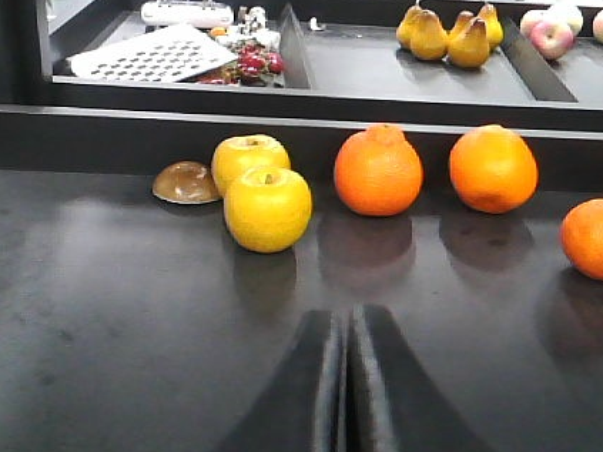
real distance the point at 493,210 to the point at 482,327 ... 208 mm
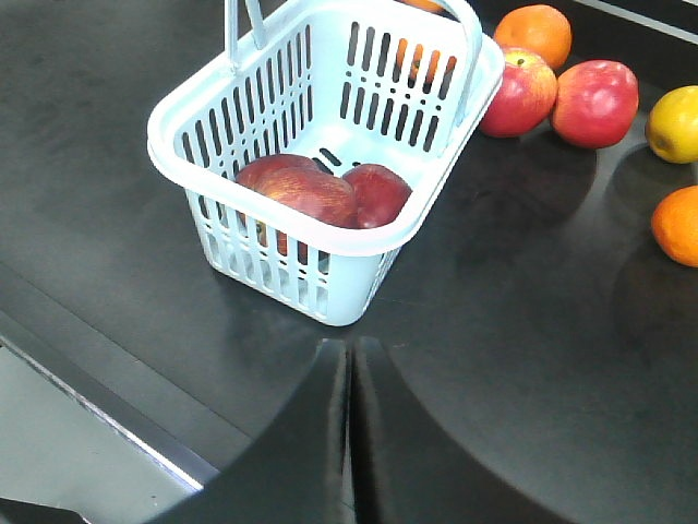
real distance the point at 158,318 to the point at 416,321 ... 211 mm
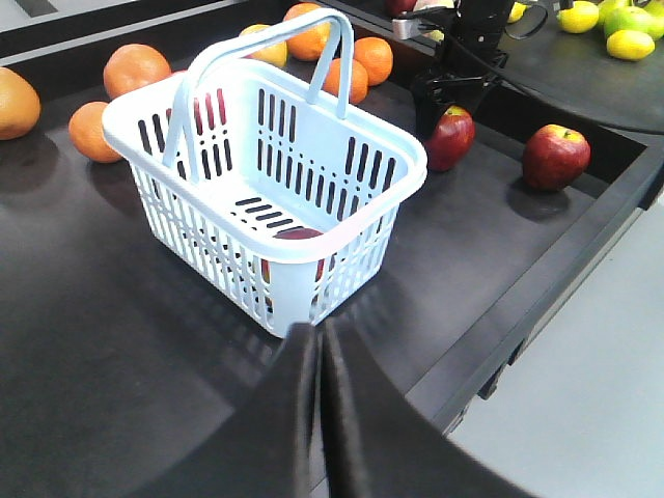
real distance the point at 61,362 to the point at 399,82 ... 652 mm
